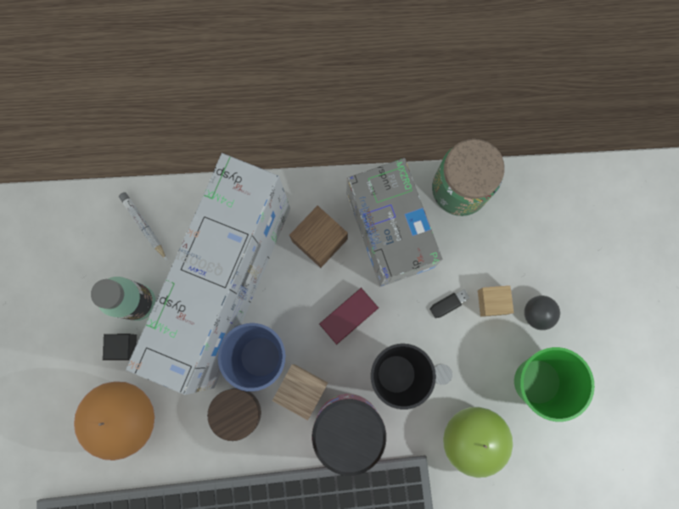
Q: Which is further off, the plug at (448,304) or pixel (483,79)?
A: Pixel (483,79)
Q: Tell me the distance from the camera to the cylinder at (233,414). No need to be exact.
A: Approximately 77 cm
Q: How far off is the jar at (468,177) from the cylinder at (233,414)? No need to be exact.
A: Approximately 36 cm
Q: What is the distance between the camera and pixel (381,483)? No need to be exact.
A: Approximately 76 cm
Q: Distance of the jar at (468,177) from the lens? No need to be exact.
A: Approximately 73 cm
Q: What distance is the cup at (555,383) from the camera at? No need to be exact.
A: Approximately 79 cm
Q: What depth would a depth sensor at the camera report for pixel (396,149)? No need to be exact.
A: Approximately 153 cm
